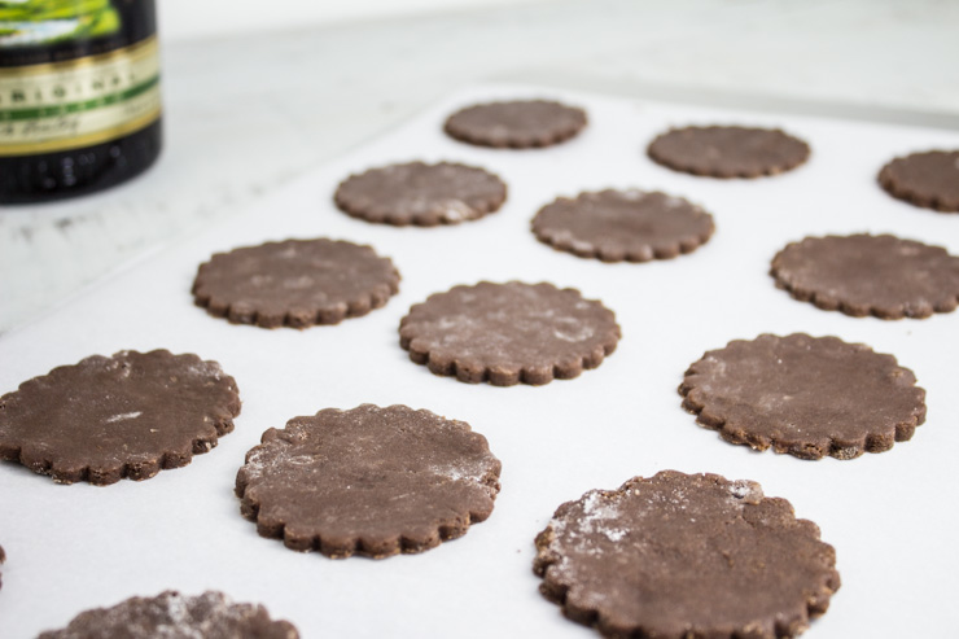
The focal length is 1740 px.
The straight-line distance between the point at (844, 292) and the scalloped edge cookie near (372, 539) is 18.0 centimeters.
Of the scalloped edge cookie near (372, 539) and the point at (844, 292), the more remote from the camera is the point at (844, 292).
The point at (916, 429) is at a depth of 42.2 centimeters.
As the crow flies, the point at (621, 460) to the point at (31, 410) is 14.2 centimeters.
From the viewpoint of this photo, the point at (621, 460) is 40.9 centimeters away.
The estimated depth of the point at (31, 410) from the camera is 41.8 centimeters.
